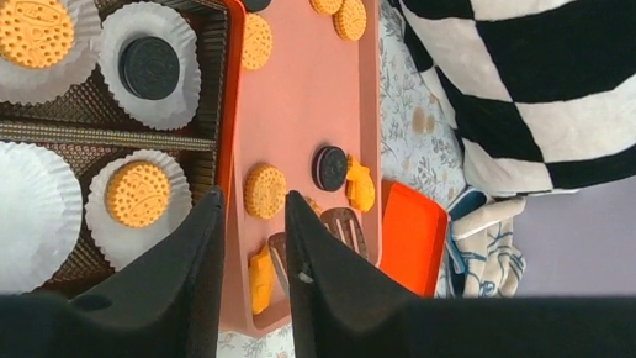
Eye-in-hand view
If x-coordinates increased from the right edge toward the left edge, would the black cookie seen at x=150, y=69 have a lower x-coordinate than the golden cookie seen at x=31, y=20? yes
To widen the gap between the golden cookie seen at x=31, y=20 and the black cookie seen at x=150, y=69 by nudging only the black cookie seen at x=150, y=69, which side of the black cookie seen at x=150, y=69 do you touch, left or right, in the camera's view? left
